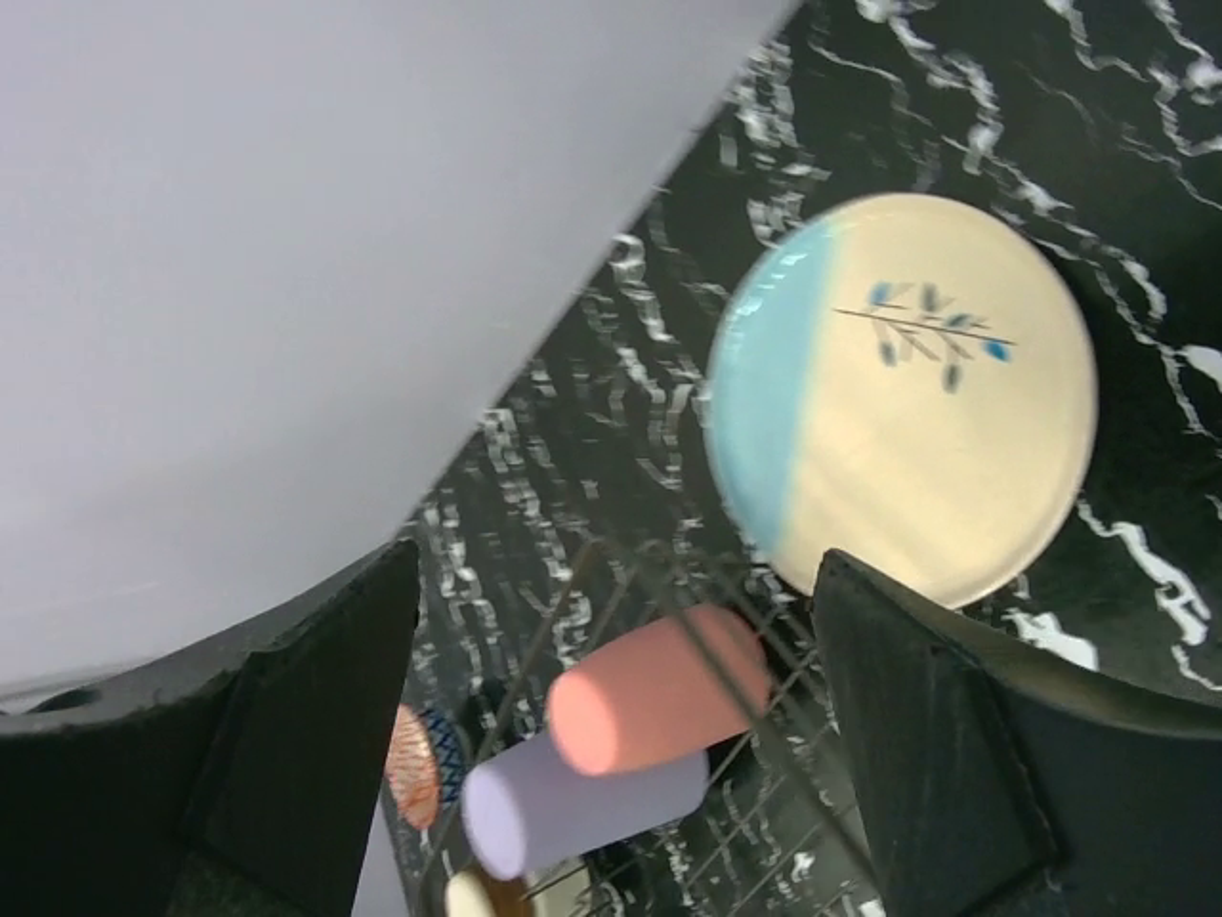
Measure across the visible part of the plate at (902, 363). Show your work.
Actual size ≈ 20.5 cm
Opposite edges: (708, 379), (1094, 415)
Size in the image = √((1094 - 708)² + (415 - 379)²) = 388 px
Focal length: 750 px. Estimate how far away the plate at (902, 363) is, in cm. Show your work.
Depth = focal length · actual size / size in the image = 750 · 20.5 / 388 = 39.6 cm
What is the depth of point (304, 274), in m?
0.452
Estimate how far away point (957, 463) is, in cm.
34.8
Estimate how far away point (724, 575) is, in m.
0.471
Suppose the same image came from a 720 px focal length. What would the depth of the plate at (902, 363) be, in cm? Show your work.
Depth = focal length · actual size / size in the image = 720 · 20.5 / 388 = 38.0 cm
